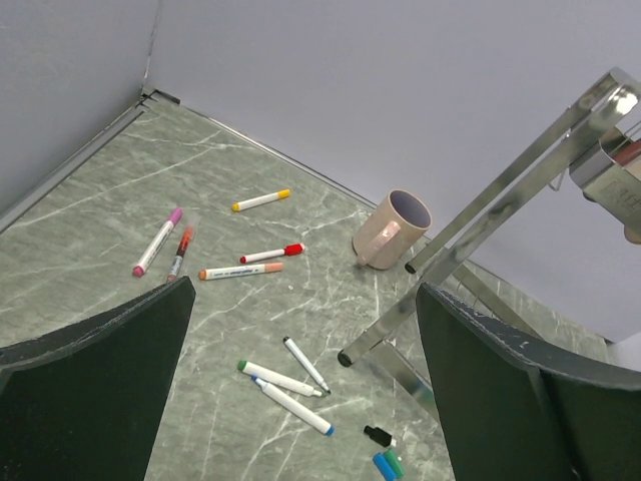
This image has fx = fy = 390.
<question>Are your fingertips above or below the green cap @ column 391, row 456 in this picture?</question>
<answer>above</answer>
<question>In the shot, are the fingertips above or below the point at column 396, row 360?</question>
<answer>above</answer>
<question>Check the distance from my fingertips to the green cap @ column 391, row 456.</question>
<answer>39.4 cm</answer>
